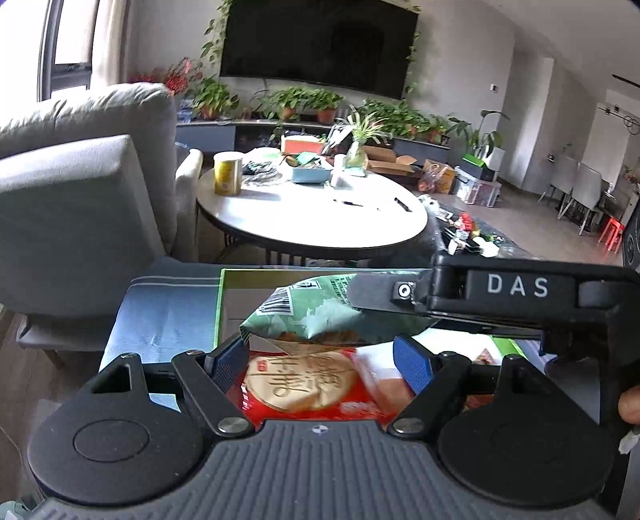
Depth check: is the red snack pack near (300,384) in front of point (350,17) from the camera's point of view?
Yes.
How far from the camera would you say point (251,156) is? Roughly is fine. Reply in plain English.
From where the picture was taken, point (251,156) is about 103 cm away.
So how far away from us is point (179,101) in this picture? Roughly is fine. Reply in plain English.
The depth of point (179,101) is 183 cm.
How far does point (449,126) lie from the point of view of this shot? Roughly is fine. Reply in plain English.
The camera is separated from point (449,126) by 260 cm.
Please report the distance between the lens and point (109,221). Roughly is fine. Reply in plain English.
From where the picture was taken, point (109,221) is about 34 cm away.
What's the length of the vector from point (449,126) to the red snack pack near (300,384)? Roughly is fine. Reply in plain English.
Going straight from point (449,126) to the red snack pack near (300,384) covers 315 cm.
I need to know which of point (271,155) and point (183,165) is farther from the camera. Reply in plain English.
Of point (271,155) and point (183,165), the more remote from the camera is point (271,155).
